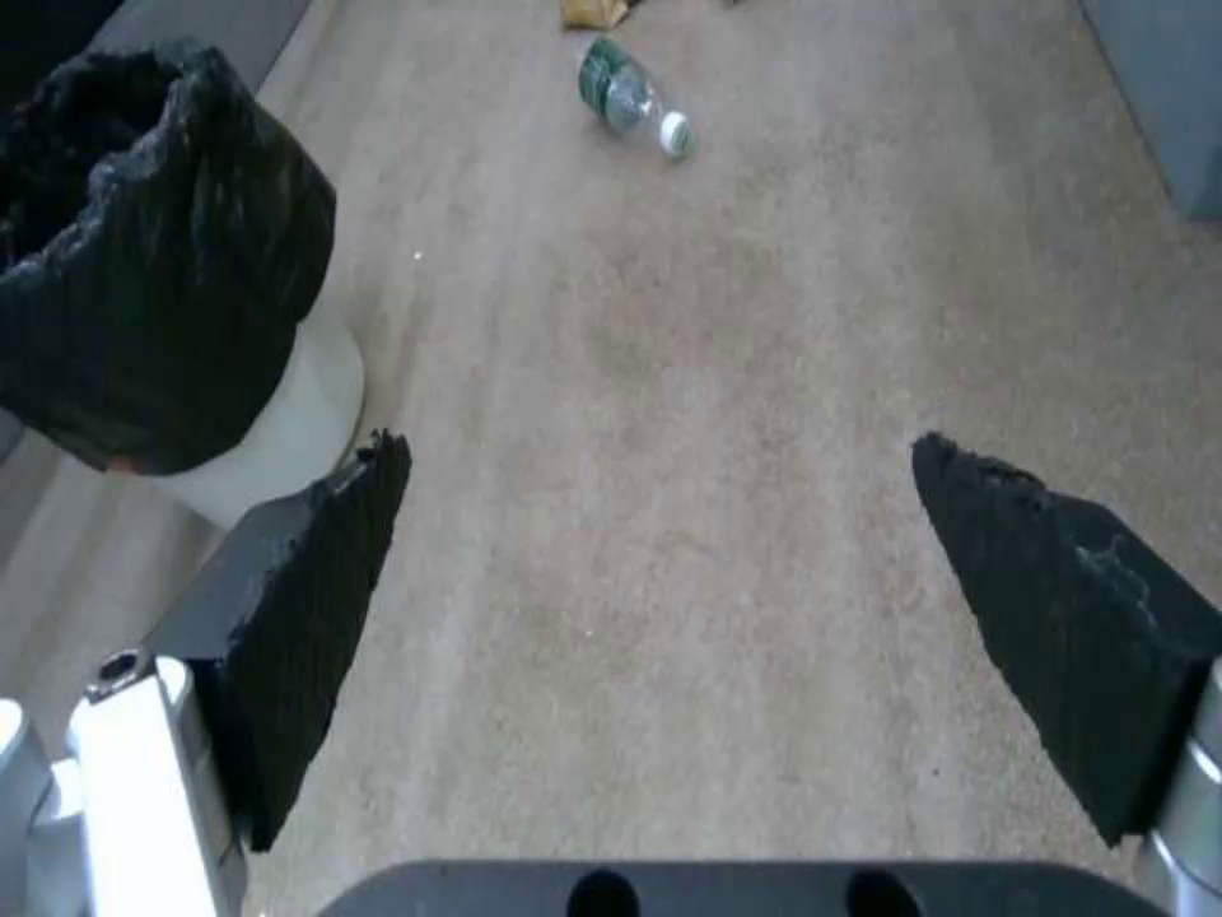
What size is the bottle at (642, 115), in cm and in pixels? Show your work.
True size: about 15.2 cm
Edges: (584, 57), (684, 157)
Size in the image = sqrt((684 - 584)^2 + (157 - 57)^2) = 141 px
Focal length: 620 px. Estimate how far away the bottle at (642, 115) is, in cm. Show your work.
Depth = focal length * true size / size in the image = 620 * 15.2 / 141 = 66.8 cm
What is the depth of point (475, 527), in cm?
55.0
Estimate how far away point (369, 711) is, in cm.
50.1
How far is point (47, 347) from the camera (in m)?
0.419
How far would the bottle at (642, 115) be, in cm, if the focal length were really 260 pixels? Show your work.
Depth = focal length * true size / size in the image = 260 * 15.2 / 141 = 28.0 cm
